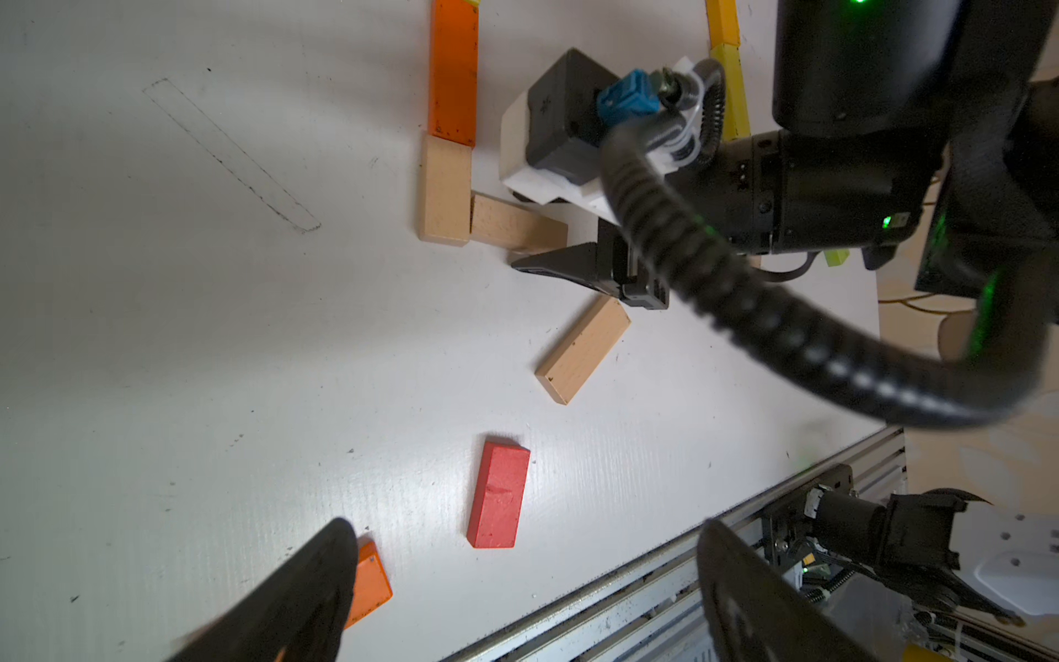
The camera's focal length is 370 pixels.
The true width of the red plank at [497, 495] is 3.3 cm.
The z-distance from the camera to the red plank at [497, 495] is 24.0 cm.
